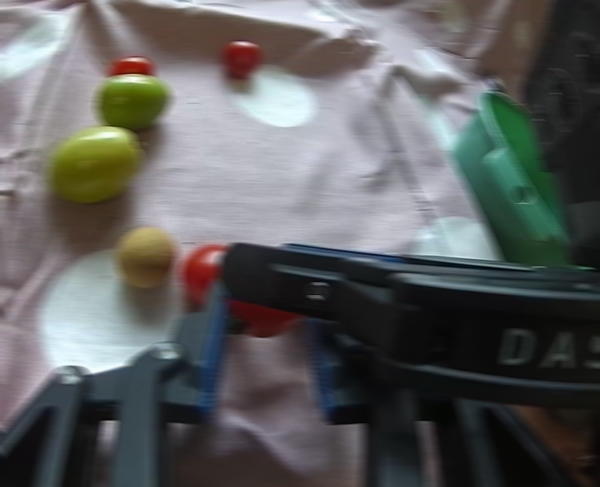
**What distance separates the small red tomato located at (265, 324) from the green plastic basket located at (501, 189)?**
0.164 meters

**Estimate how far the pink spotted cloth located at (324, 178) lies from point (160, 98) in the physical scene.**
0.112 meters

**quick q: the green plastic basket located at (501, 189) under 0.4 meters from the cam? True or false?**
true

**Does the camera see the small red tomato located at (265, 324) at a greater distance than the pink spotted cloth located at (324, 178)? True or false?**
false

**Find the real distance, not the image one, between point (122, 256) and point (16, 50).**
0.173 meters

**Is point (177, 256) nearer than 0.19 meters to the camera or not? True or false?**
true

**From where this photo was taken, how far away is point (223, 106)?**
0.203 meters

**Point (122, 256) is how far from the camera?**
0.118 meters

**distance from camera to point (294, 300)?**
0.083 meters

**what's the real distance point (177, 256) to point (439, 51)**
0.546 meters

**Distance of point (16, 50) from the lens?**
0.127 meters

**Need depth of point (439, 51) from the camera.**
0.461 meters

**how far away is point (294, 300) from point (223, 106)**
0.167 meters

